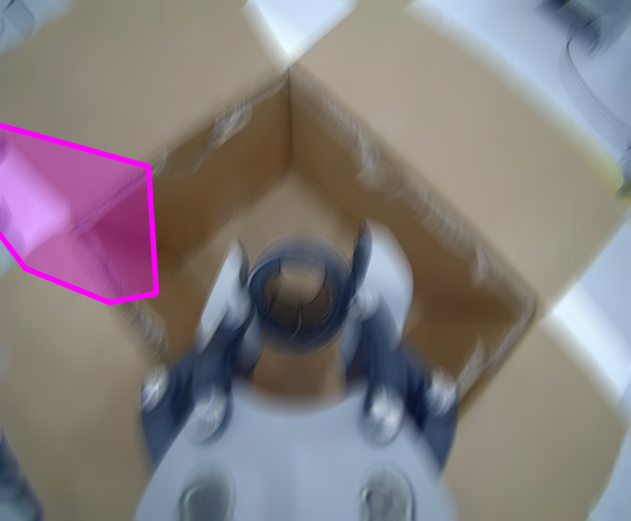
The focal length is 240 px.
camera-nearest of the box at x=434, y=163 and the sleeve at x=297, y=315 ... The sleeve.
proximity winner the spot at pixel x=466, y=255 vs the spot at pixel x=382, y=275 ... The spot at pixel x=382, y=275.
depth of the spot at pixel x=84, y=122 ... 16.1 centimeters.
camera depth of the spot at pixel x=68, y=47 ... 14.5 centimeters.
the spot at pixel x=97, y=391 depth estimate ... 14.1 centimeters.
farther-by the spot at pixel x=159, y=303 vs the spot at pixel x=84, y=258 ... 3.5 centimeters.
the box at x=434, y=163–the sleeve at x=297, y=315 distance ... 16.3 centimeters.
